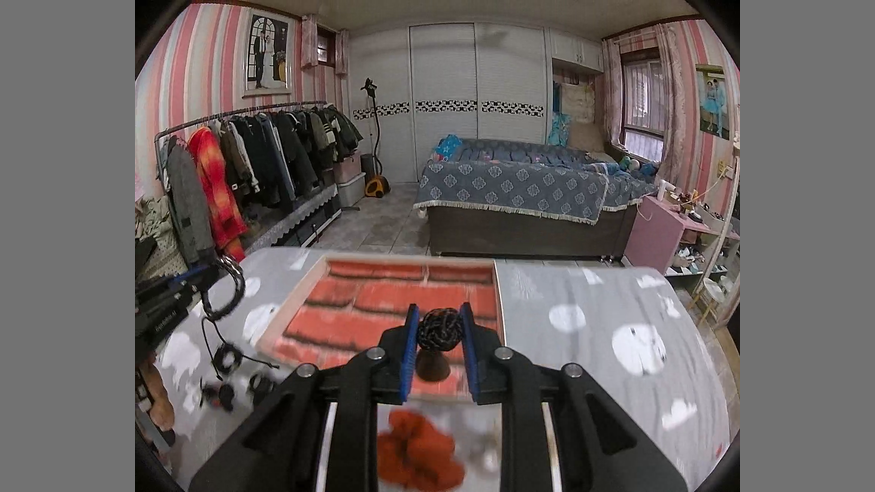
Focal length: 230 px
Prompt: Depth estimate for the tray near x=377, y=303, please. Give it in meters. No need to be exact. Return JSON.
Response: {"value_m": 0.4}

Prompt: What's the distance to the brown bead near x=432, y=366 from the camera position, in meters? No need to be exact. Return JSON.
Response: {"value_m": 0.1}

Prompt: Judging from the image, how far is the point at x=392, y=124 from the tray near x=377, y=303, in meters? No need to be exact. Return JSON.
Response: {"value_m": 3.4}

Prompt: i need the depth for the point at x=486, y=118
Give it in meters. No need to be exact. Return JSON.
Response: {"value_m": 2.9}

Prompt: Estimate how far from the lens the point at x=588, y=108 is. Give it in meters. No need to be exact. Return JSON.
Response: {"value_m": 2.5}

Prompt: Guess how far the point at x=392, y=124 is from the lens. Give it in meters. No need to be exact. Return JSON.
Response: {"value_m": 3.1}

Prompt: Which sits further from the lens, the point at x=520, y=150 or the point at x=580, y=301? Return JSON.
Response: {"value": "point at x=520, y=150"}

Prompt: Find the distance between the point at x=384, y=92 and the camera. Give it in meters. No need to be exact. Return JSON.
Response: {"value_m": 2.8}

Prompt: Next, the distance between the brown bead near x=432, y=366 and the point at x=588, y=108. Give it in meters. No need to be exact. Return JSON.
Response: {"value_m": 4.0}

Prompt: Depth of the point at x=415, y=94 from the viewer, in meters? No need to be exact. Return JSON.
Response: {"value_m": 2.8}

